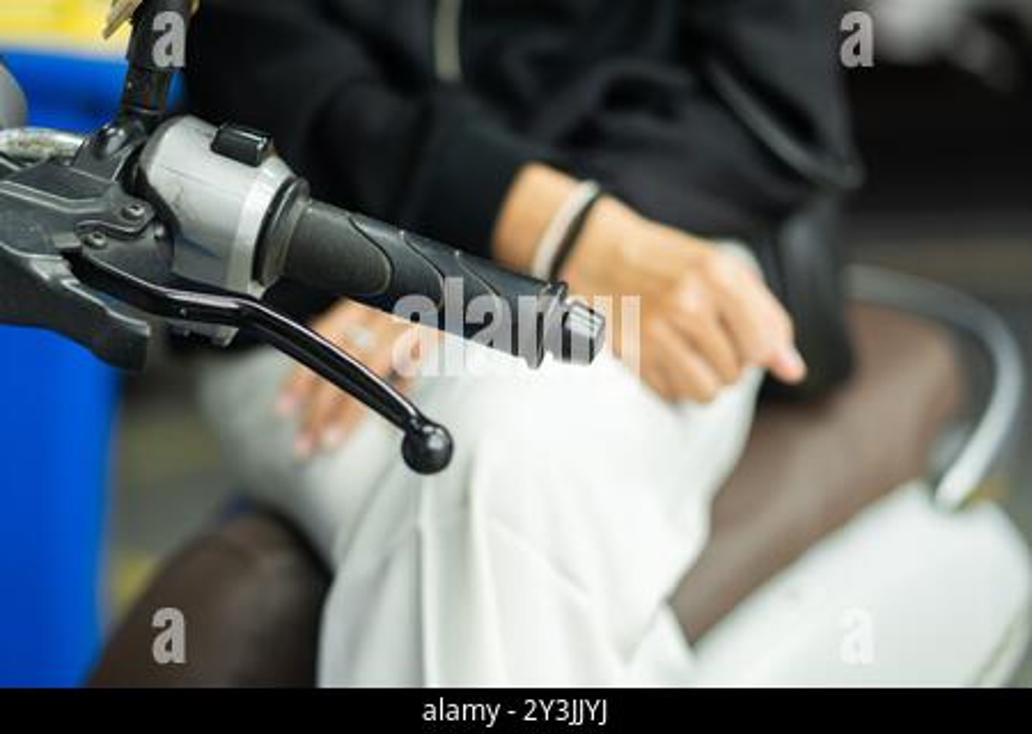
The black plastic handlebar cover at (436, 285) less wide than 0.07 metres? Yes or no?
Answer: Yes.
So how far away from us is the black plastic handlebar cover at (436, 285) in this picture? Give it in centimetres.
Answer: 90.4 centimetres.
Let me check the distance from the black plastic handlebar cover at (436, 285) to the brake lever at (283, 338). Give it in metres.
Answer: 0.063 metres.
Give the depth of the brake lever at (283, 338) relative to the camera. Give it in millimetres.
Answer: 891 millimetres.
